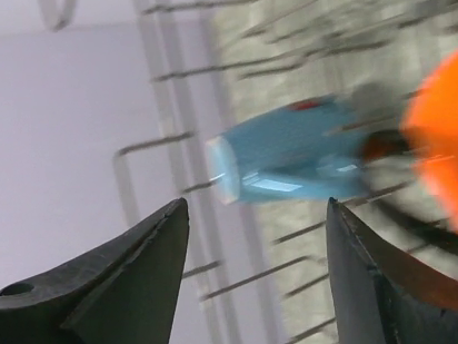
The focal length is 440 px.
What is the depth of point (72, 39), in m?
0.588
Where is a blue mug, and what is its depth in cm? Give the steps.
Pixel: (290, 153)
Edges: (207, 154), (363, 145)
Apparent size = sqrt((363 - 207)**2 + (154 - 145)**2) = 156 px
True size ~ 12.4 cm
Distance = focal length * true size / apparent size = 440 * 12.4 / 156 = 35.0 cm
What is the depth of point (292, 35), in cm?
46.0
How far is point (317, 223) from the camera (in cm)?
51.0
